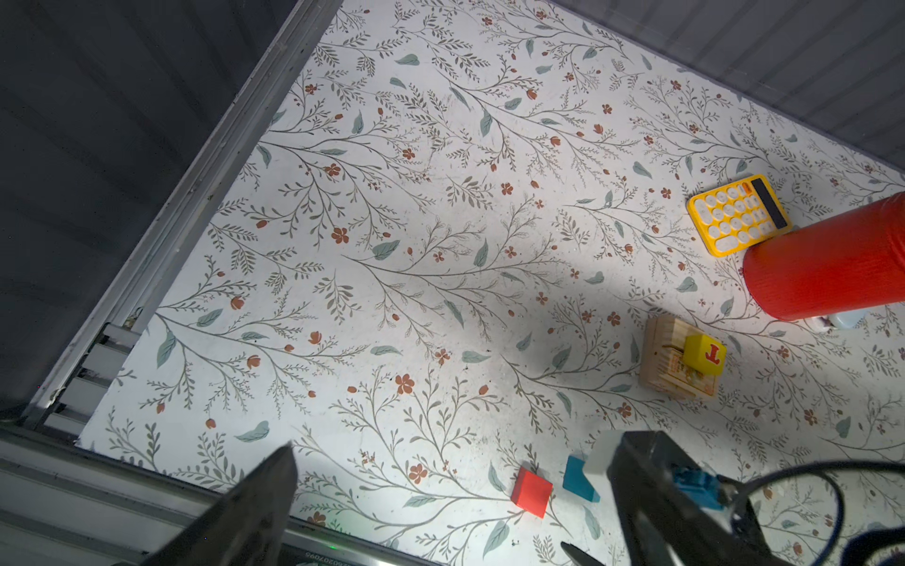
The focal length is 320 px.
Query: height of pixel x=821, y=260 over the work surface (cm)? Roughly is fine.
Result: 8 centimetres
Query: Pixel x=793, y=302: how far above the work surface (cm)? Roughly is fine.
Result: 4 centimetres
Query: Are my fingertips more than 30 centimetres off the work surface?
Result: No
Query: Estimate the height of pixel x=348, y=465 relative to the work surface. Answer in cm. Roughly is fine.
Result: 0 centimetres
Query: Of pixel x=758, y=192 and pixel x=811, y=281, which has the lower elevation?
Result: Pixel x=758, y=192
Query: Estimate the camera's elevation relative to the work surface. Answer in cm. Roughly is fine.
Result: 34 centimetres
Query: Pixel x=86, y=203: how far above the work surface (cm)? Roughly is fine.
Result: 2 centimetres
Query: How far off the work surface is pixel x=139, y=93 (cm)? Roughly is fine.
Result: 4 centimetres
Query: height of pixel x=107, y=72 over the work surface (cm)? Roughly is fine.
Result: 7 centimetres
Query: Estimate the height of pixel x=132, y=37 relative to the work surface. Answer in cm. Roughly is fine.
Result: 7 centimetres
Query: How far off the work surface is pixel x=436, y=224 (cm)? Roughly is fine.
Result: 0 centimetres
